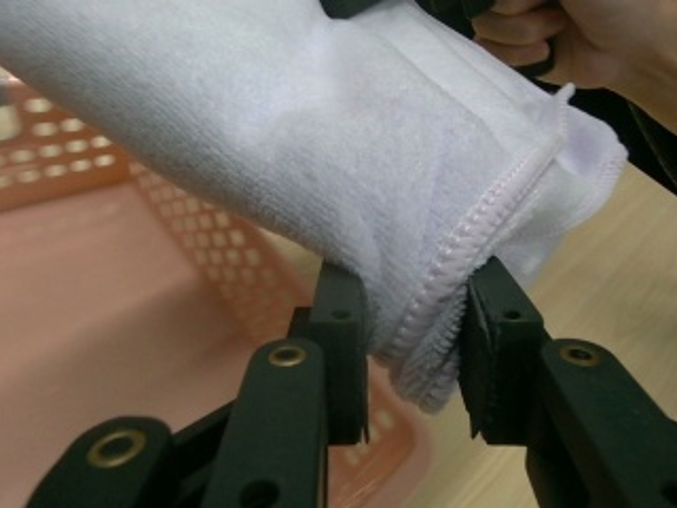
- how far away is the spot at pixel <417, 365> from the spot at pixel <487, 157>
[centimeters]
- I get 4.5 centimeters.
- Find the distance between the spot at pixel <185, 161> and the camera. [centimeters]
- 9.6 centimeters.
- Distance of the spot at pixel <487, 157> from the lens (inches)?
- About 3.7 inches.
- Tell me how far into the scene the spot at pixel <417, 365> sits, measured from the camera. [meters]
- 0.093 meters from the camera.
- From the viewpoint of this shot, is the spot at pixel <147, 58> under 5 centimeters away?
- no
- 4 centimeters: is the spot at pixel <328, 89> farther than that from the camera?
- yes
